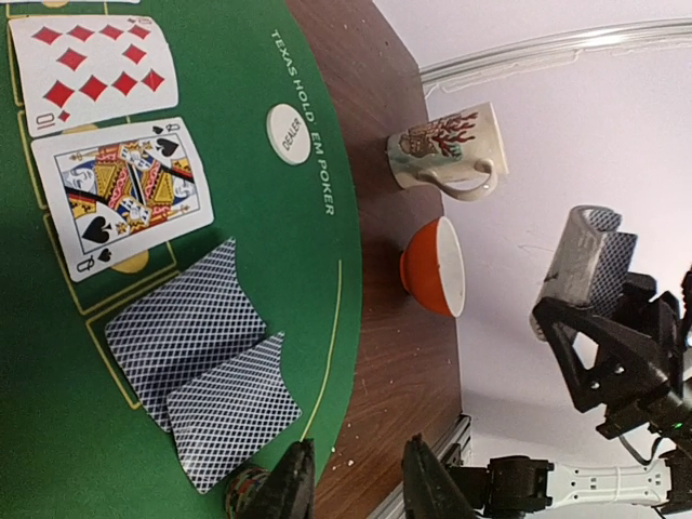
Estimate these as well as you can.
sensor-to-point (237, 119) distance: 208 millimeters
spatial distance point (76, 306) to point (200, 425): 79 millimeters
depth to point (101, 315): 123 millimeters
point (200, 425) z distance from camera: 152 millimeters
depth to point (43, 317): 100 millimeters
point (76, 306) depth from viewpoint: 113 millimeters
